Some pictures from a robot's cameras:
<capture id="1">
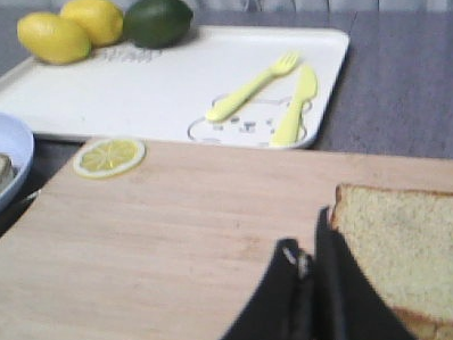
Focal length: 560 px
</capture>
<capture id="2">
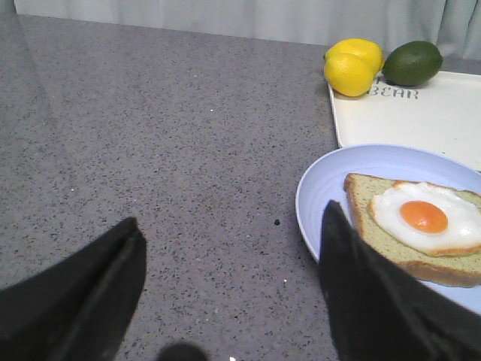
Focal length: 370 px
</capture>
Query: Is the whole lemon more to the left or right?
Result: right
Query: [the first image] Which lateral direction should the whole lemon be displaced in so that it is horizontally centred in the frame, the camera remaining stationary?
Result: right
